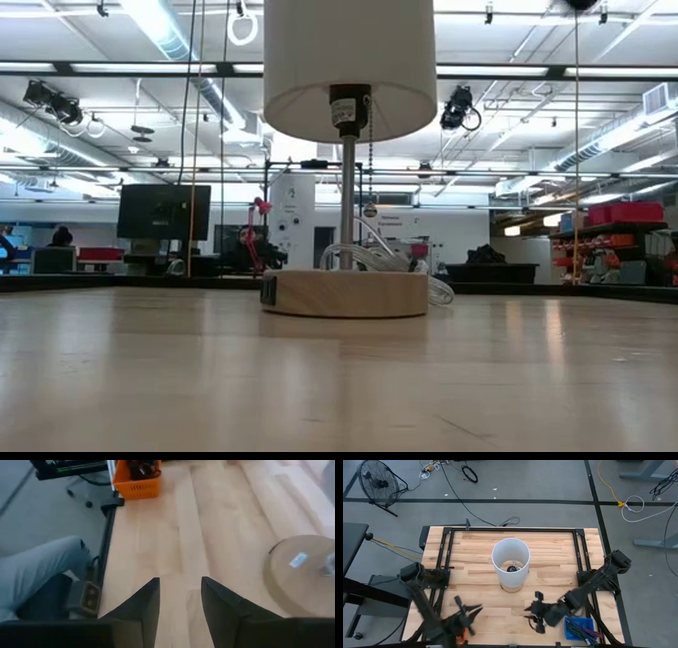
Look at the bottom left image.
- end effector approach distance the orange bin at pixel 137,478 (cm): 35
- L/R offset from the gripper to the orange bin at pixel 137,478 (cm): left 8
